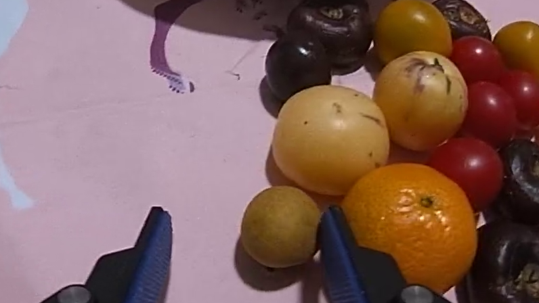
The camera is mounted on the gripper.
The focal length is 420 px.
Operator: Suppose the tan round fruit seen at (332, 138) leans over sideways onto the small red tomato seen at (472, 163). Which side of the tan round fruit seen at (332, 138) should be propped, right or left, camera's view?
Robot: right
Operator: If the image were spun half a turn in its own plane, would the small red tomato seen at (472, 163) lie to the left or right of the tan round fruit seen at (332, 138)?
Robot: left
